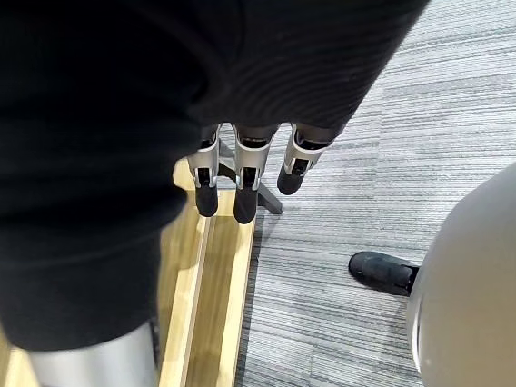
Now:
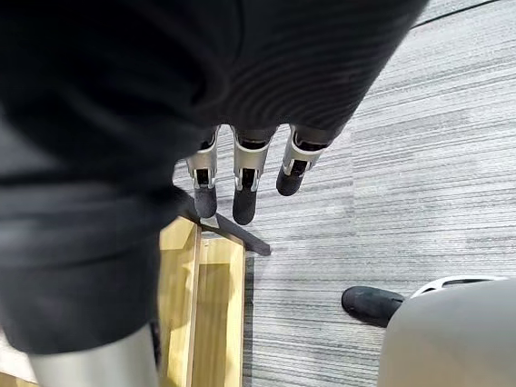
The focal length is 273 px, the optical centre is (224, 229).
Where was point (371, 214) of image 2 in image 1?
[392, 179]
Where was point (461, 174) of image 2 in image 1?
[494, 144]
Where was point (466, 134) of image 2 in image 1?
[507, 101]
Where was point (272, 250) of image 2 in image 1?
[284, 209]
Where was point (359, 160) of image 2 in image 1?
[388, 119]
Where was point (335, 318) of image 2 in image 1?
[340, 280]
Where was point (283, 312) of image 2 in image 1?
[288, 272]
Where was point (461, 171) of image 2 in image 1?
[495, 140]
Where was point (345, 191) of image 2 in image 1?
[369, 152]
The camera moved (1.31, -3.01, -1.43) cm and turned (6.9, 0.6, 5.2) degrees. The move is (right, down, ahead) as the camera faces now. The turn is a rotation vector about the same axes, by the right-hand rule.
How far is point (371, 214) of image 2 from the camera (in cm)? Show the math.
Same point in image 1: (392, 179)
Lens distortion: small
Without the rotation = (392, 179) rotated by (-6.9, -0.6, -5.2) degrees = (382, 198)
Parallax in y = 198 − 214 = -16 px
Pixels from centre = 198 − 229 = -31 px
Depth = (focal length × move down − pixels from centre × move ahead) / parallax = (273 × (-3.01) − (-31) × (-1.43)) / (-16) = (-821.73 − 44.33) / (-16) = -866.06 / (-16) = 54.1 cm
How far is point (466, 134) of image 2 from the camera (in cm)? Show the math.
Same point in image 1: (507, 101)
Lens distortion: too large to triangulate
Depth ≈ 49.8 cm
